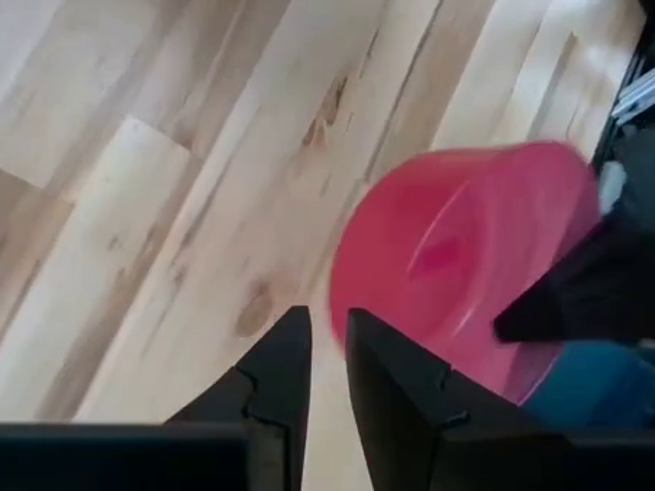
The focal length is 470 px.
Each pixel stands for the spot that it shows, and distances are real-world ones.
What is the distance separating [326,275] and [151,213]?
4.44 inches

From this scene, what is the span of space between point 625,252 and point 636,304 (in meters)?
0.020

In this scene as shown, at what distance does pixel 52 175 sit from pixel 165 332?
0.302 ft

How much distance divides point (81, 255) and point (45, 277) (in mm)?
18

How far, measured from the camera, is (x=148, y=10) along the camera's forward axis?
21.3cm

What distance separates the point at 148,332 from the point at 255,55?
0.505ft

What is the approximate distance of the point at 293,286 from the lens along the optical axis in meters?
0.276

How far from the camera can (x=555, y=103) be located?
40.6cm

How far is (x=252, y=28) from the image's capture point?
0.244m

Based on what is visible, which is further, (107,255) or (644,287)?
(107,255)

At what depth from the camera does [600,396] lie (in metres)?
0.841

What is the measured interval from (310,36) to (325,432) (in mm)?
241

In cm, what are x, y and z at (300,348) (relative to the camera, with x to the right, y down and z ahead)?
(-0.5, 1.8, 8.2)

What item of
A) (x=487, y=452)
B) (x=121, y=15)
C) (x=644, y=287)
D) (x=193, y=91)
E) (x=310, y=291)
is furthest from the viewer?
(x=310, y=291)

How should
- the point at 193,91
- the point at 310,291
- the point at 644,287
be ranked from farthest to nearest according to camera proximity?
the point at 310,291 > the point at 193,91 > the point at 644,287

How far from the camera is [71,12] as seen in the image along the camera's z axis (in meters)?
0.195

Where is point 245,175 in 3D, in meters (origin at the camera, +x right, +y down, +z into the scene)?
(-0.044, -0.037, 0.251)

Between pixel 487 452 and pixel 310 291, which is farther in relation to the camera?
pixel 310 291

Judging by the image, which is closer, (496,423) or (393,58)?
(496,423)

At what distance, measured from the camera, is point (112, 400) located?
22.2 centimetres

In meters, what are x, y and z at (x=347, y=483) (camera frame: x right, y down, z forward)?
(0.013, 0.163, 0.319)

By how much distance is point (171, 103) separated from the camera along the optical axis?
224 mm

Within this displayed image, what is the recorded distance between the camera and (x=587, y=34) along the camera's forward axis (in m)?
0.421
